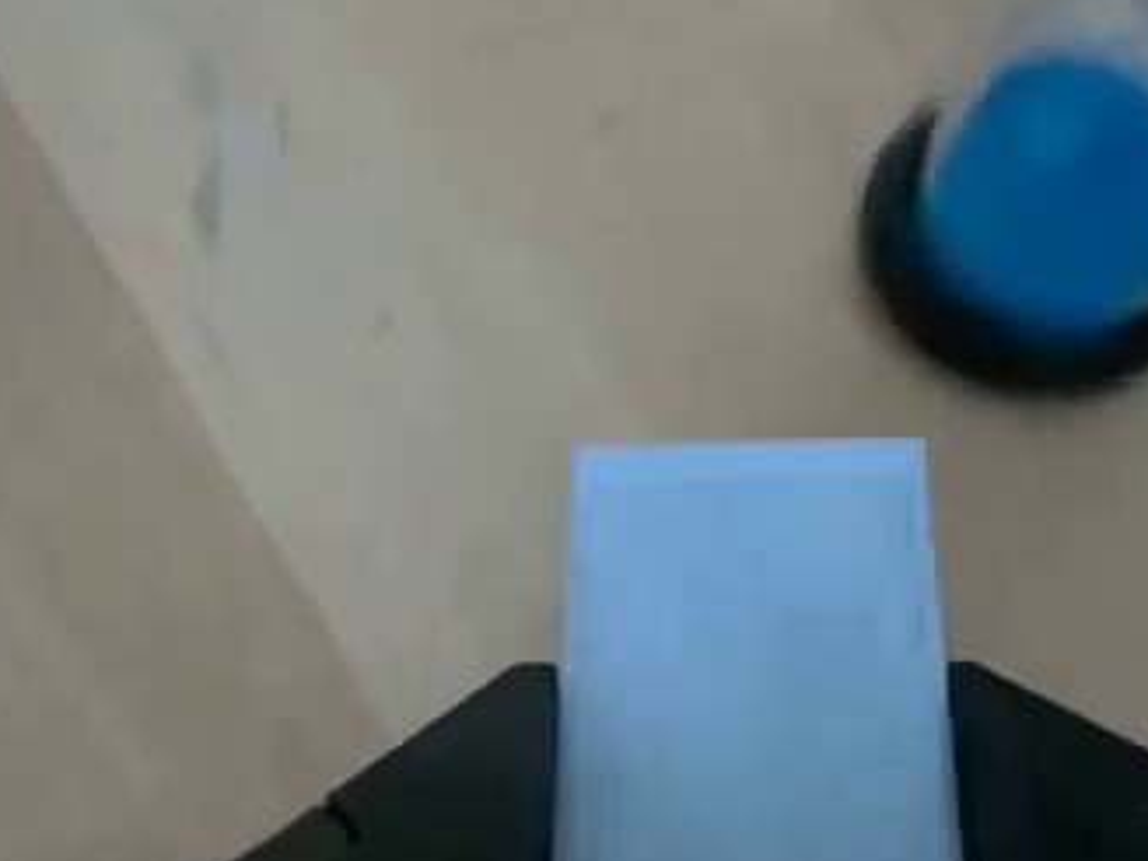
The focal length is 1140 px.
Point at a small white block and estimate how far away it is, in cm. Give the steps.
Location: (754, 750)
Endpoints: (558, 787), (953, 787)
Size in pixels = 953 - 558 = 395 px
True size: about 3.3 cm
Distance from the camera = focal length * true size / size in pixels = 1140 * 3.3 / 395 = 9.5 cm
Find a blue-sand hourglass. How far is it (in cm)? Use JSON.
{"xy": [1041, 201], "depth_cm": 12.8}
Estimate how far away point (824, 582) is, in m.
0.10
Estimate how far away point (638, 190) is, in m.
0.15
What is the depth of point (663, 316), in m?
0.15
